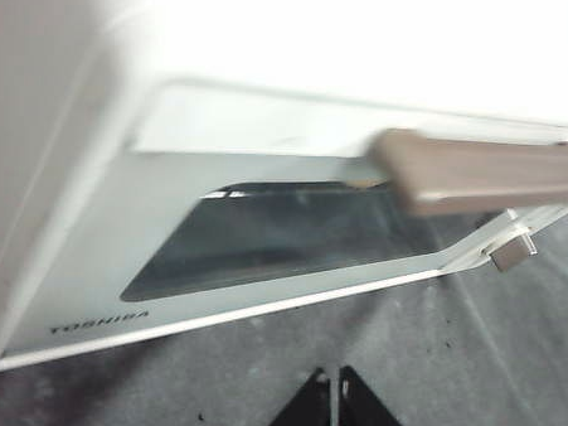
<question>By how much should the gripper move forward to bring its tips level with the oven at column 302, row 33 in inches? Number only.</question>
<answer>1.5</answer>
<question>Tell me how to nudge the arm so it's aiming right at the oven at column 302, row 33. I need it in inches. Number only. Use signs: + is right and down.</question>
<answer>[-0.3, -2.8]</answer>
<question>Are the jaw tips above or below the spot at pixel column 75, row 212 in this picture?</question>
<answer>below</answer>
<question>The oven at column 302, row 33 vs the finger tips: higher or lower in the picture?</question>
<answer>higher</answer>
